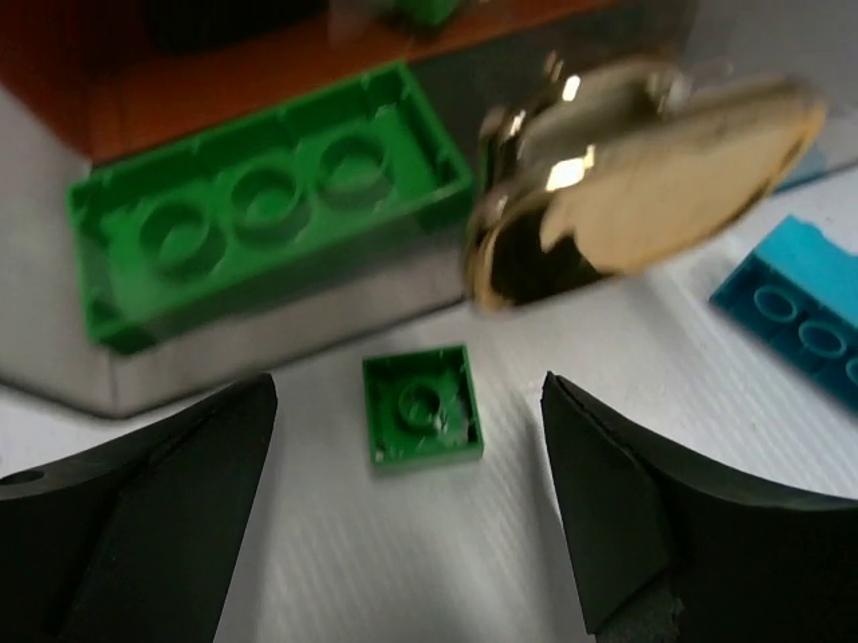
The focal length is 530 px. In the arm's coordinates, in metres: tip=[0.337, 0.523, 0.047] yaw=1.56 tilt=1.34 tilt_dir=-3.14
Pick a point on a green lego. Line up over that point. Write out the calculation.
Green lego: pixel (421, 405)
Going straight down, the gripper lands at: (407, 387)
Error right in the picture ≈ 0.003 m
Error up in the picture ≈ -0.001 m
Picture right, in the arm's axes = (cos(yaw), sin(yaw)) = (cos(1.56), sin(1.56)) = (0.011, 1.000)
Picture up, in the arm's axes = (-sin(yaw), cos(yaw)) = (-1.000, 0.011)
Move = error right × picture right + error up × picture up = 0.003 × (0.011, 1.000) + (-0.001) × (-1.000, 0.011) = (0.001, 0.003) m
New position = tip + move = (0.337, 0.523) + (0.001, 0.003) = (0.338, 0.526) m
Length of the move = √(0.001² + 0.003²) = 0.003 m
Lined up already (within 0.02 m)? 0.003 < 0.02, so yes
